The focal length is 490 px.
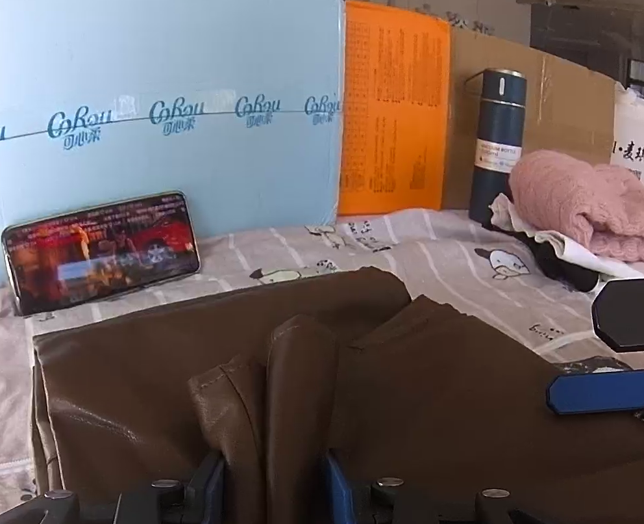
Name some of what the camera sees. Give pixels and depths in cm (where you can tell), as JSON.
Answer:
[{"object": "brown garment", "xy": [435, 404]}, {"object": "blue board", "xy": [106, 90], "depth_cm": 33.0}]

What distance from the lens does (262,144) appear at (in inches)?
17.74

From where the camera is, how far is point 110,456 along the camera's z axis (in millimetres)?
135

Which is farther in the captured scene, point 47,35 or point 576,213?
point 576,213

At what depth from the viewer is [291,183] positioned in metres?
0.490

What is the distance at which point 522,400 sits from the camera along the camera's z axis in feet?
0.608

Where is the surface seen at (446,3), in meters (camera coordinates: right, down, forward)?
(1.396, -2.856, 4.658)

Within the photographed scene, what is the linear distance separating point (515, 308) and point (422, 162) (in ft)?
1.095

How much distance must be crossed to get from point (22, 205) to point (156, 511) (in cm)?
30.7

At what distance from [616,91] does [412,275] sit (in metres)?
0.709

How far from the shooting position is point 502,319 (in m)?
0.333

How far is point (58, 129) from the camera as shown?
312mm

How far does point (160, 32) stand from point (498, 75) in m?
0.430

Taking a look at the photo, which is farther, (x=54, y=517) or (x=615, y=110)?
(x=615, y=110)

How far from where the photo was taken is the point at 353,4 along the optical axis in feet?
1.753

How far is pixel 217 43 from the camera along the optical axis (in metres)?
0.387

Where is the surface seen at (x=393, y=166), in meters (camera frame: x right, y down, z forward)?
(0.094, -0.126, 0.628)

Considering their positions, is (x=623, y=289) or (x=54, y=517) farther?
(x=623, y=289)
